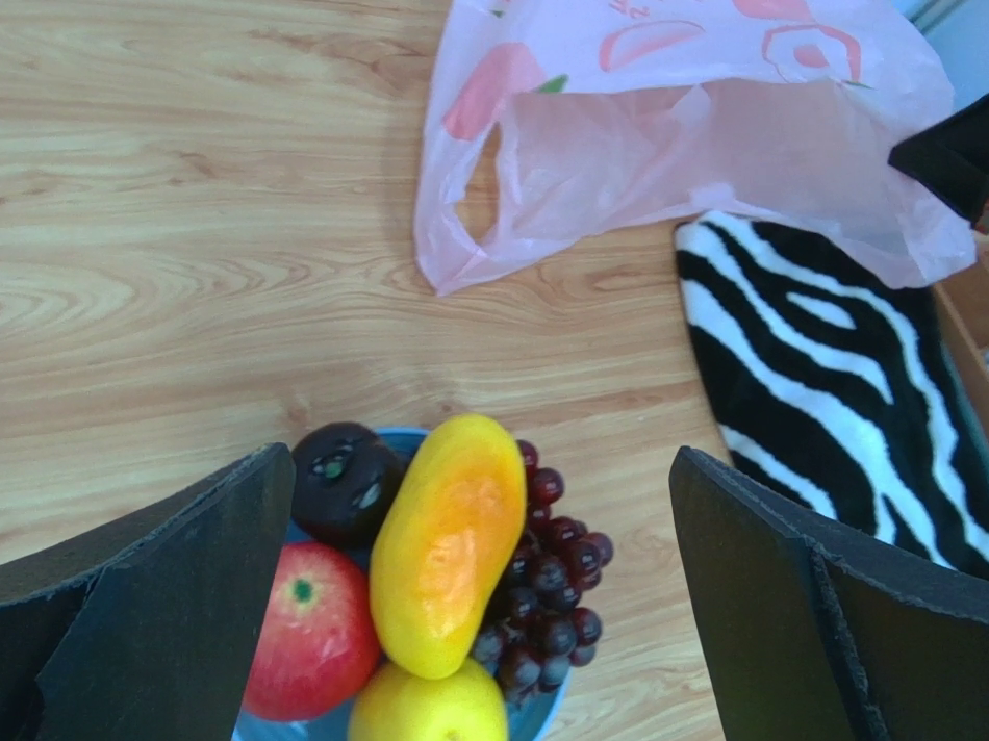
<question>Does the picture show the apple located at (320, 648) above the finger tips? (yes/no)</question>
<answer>no</answer>
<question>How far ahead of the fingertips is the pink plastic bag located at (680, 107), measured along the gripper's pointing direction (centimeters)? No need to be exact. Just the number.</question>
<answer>37</answer>
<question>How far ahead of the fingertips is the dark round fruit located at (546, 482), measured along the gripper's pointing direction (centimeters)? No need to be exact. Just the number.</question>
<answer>11</answer>
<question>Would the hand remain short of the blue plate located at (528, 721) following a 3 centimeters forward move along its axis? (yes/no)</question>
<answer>no</answer>
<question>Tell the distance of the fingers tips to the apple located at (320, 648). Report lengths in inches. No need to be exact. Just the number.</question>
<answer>7</answer>
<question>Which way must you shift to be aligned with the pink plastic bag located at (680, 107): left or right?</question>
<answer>right</answer>
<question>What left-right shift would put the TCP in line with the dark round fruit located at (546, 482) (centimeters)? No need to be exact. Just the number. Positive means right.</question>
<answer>3</answer>
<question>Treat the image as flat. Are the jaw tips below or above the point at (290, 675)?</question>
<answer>above</answer>
